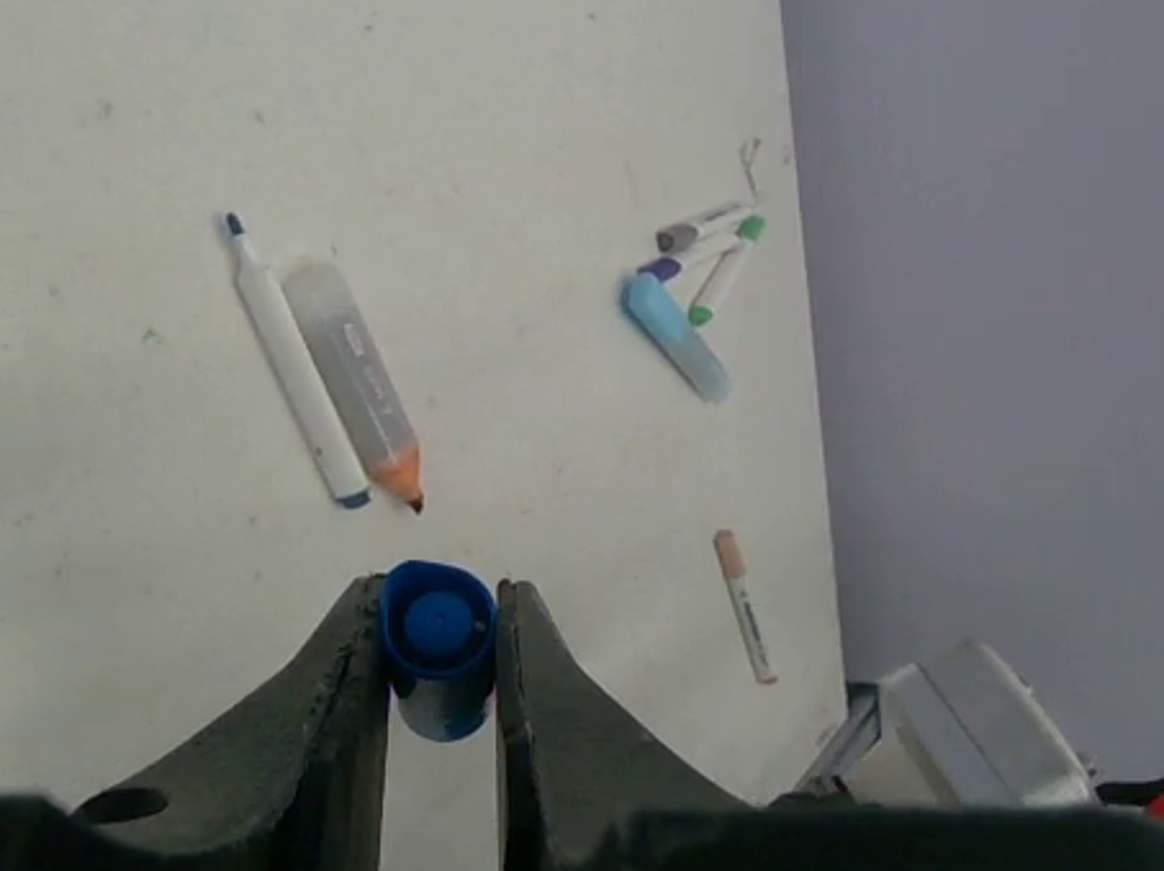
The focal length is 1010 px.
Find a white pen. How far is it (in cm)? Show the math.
Pixel: (260, 289)
Endpoints: (226, 217), (357, 508)
Apparent size = √((357 − 226)² + (508 − 217)²) = 319 px
Actual size ≈ 11.1 cm
Distance = focal length × actual size ÷ apparent size = 1010 × 11.1 ÷ 319 = 35.1 cm
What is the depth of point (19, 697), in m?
0.27
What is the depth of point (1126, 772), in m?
0.75
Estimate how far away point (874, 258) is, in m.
0.78
